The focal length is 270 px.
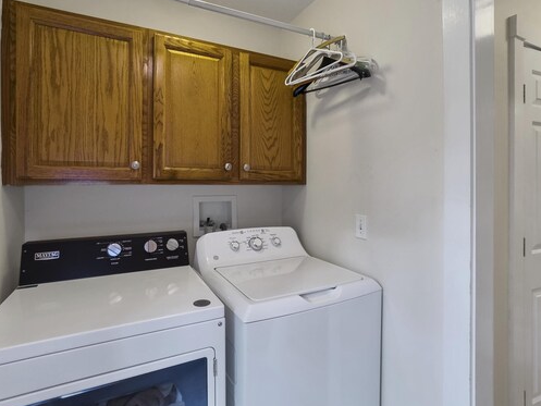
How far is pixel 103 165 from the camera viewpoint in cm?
120

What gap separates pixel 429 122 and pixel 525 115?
2.73ft

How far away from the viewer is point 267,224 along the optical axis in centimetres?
202

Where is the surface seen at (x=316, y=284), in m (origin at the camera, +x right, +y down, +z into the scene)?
(0.19, 0.35, 1.18)

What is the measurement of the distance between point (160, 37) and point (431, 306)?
5.49 ft

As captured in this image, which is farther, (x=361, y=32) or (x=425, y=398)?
(x=361, y=32)

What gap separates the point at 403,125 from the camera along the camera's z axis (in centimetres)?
118

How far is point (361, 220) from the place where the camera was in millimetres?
1389

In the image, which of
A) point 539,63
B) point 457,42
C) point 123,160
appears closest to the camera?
point 457,42

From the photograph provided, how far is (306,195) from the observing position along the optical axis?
179 centimetres

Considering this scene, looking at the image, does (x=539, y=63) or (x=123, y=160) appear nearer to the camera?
(x=123, y=160)

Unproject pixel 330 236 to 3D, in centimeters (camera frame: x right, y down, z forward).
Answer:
(34, 19, 159)

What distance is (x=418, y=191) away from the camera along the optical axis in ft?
3.73

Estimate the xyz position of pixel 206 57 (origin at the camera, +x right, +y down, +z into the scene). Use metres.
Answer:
(-0.34, -0.77, 1.41)

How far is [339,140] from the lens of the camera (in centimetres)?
152

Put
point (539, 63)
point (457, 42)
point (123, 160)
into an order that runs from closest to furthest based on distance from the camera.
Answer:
point (457, 42) < point (123, 160) < point (539, 63)

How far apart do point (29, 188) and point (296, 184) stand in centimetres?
148

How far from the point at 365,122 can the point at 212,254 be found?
1.02 meters

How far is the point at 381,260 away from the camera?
4.24 ft

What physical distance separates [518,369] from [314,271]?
1188 mm

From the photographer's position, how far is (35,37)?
41.6 inches

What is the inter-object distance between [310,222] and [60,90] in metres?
1.44

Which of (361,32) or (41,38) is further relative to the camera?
(361,32)
